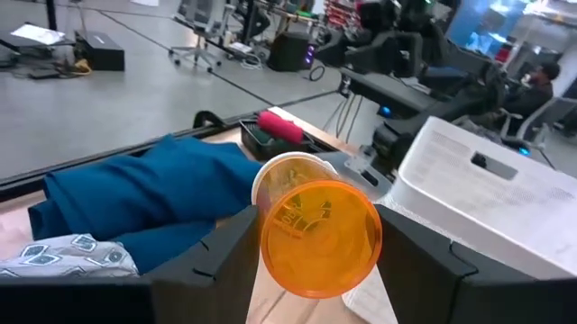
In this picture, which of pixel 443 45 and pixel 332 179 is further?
pixel 443 45

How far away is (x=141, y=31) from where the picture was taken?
13.537 ft

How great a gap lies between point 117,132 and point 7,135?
0.57m

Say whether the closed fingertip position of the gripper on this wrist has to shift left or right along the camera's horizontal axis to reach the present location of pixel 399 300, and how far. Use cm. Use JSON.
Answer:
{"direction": "right", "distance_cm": 2.1}

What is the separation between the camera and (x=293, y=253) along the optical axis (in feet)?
0.29

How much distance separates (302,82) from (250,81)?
3.246ft

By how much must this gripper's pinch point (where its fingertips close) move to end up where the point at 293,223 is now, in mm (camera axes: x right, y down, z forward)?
(-9, -1, -21)

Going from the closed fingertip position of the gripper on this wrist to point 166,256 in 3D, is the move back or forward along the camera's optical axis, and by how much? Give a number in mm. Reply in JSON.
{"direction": "forward", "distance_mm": 256}

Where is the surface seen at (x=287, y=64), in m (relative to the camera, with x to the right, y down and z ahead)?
(-0.065, -1.629, 4.724)

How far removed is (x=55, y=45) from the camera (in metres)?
2.73

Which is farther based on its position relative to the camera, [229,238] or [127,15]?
[127,15]

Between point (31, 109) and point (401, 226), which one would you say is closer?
point (401, 226)

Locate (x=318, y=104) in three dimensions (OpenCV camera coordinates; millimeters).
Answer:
(371, -810, 3943)

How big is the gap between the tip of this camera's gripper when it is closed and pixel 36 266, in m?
0.26

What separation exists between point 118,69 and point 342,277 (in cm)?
346.3

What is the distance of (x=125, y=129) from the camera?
84.54 inches

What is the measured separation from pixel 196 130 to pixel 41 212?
0.36 m

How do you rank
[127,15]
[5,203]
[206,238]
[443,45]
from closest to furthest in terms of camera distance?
[206,238], [5,203], [443,45], [127,15]

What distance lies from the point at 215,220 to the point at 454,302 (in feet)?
1.39

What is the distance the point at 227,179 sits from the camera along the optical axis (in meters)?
0.46

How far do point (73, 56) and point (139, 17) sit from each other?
234.7cm

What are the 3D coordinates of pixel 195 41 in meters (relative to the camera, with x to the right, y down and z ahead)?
(-1.473, -1.890, 4.458)

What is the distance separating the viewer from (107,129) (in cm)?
207.9

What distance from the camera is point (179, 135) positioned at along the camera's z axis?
62.9 cm

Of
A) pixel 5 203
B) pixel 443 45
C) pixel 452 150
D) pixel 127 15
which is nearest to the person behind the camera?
pixel 5 203

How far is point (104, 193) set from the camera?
355 millimetres

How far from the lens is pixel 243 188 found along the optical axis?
46.6cm
